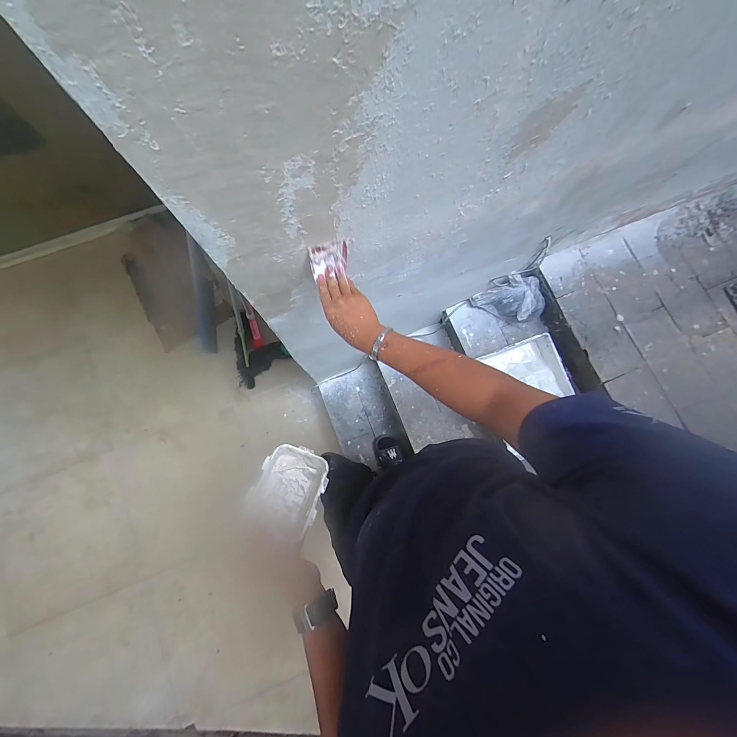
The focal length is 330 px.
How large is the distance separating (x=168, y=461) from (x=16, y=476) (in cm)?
72.9

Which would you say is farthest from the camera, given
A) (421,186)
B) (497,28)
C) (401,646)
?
(421,186)

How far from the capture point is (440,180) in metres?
0.530

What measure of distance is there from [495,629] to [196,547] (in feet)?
5.739

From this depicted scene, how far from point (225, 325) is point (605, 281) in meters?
1.591

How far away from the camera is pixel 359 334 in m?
0.550

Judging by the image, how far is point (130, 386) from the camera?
1627 mm

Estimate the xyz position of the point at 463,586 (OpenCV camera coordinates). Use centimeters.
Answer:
(6.9, 15.9, 24.1)

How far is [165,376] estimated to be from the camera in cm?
163.9

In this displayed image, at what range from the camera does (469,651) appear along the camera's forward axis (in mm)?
209

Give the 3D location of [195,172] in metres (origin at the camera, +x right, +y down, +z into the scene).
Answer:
(-0.186, -0.210, 0.357)

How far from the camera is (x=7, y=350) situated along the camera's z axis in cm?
169.1

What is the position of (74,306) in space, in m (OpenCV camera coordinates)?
(-1.539, -0.324, 1.734)

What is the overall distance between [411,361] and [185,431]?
1.486 metres

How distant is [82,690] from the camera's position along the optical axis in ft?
4.699

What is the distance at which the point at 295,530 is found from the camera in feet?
1.681

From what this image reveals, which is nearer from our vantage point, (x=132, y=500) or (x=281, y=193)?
(x=281, y=193)

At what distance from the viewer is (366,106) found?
36.4 cm

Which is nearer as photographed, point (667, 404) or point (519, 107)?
point (519, 107)

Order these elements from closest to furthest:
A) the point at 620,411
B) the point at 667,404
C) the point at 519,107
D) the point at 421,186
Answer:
1. the point at 620,411
2. the point at 519,107
3. the point at 421,186
4. the point at 667,404

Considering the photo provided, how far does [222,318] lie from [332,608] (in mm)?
1462

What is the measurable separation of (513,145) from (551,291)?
69.9 cm

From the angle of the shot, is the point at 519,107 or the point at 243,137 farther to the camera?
the point at 519,107
